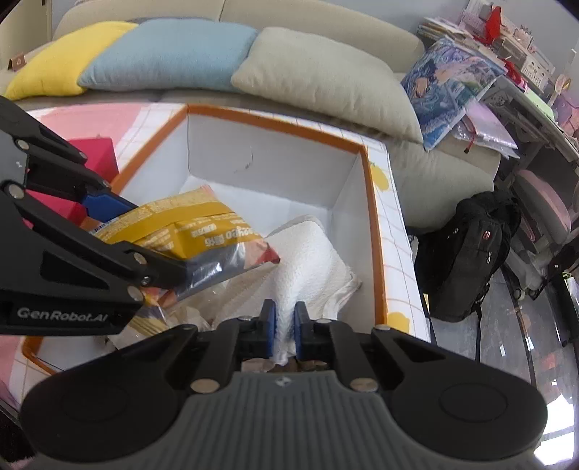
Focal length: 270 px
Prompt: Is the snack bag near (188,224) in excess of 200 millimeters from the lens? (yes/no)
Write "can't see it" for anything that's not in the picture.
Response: no

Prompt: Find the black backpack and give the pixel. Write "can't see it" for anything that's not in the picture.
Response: (470,253)

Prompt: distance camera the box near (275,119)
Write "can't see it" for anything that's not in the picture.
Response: about 275 millimeters

